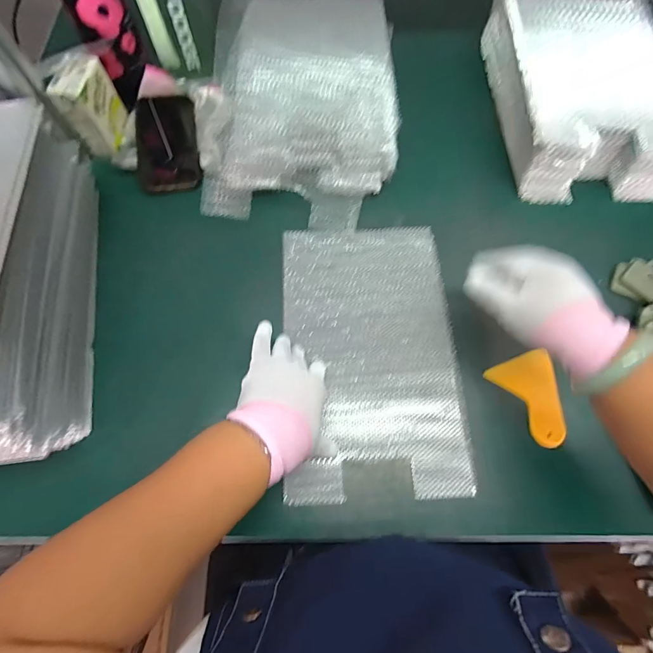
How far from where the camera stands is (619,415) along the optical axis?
0.291 meters

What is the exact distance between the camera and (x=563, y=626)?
8.38 inches

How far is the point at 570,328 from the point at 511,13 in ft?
1.651

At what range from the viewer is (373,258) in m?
0.482

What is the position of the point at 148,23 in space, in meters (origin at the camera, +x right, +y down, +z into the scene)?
(-0.230, -0.392, 0.475)

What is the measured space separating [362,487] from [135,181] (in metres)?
0.498

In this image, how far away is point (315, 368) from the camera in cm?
42.2

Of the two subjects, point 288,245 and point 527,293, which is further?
point 288,245

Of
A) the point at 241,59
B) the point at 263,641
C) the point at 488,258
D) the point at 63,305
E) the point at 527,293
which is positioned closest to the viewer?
the point at 263,641

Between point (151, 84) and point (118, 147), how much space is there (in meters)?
0.117

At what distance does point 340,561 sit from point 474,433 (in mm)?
204

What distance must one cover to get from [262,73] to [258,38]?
6.2 cm

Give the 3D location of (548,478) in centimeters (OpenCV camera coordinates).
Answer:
(24.0, 16.5, 39.8)

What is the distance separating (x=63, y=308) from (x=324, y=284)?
11.62 inches

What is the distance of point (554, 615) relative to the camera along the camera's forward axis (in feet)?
0.708

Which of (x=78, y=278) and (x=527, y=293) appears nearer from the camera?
(x=527, y=293)

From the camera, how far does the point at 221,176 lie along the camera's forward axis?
18.06 inches

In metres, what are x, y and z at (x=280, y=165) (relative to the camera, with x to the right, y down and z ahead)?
(-0.058, -0.203, 0.463)

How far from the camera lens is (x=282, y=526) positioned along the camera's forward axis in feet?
1.217

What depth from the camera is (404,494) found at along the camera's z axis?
0.394 m

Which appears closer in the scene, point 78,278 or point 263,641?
point 263,641

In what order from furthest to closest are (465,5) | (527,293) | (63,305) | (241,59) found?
(465,5), (241,59), (63,305), (527,293)

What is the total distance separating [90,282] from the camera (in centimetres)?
46.4
